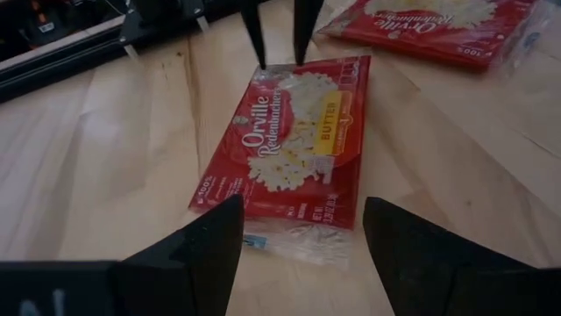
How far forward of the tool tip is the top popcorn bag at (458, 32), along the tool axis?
It's 15.7 cm.
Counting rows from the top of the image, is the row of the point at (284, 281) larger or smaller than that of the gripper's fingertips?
The row number is larger for the point at (284, 281).
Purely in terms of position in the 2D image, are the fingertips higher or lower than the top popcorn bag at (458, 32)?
The fingertips are lower in the 2D image.
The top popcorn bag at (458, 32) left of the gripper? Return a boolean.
false
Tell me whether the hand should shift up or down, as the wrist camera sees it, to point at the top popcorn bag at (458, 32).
Camera frame says up.
